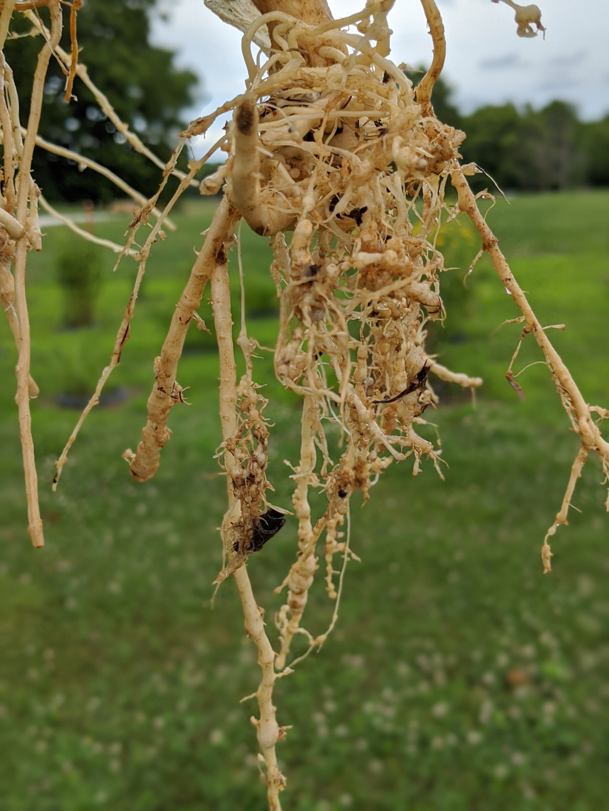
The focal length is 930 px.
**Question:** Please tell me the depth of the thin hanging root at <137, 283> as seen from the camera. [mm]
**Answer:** 289 mm

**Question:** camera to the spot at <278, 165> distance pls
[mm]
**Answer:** 279 mm

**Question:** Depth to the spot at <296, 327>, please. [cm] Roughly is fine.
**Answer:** 27 cm

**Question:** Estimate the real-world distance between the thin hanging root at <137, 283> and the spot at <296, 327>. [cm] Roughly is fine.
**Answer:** 6 cm

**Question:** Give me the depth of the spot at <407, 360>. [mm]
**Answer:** 296 mm

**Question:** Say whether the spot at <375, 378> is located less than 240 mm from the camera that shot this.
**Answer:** no

